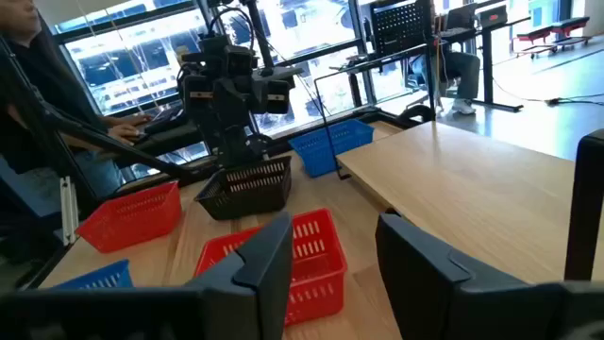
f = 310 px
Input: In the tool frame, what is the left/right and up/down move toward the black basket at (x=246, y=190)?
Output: Left by 109 mm / down by 146 mm
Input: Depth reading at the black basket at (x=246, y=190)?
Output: 494 mm
